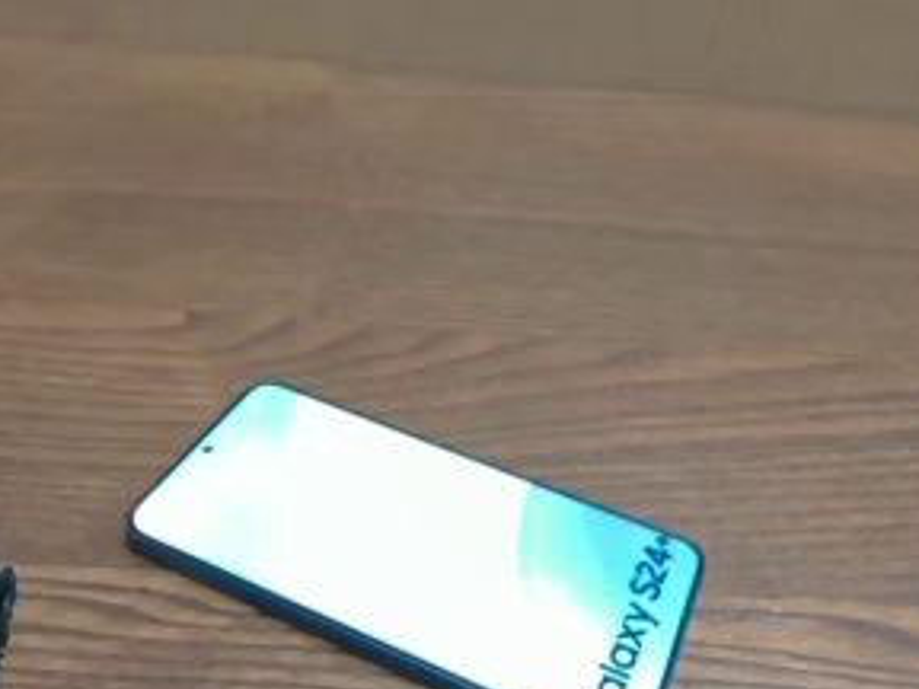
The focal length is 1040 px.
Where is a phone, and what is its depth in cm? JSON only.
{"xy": [461, 572], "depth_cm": 29.3}
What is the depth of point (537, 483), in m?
0.325
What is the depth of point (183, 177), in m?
0.483
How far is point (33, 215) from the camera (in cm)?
44.3
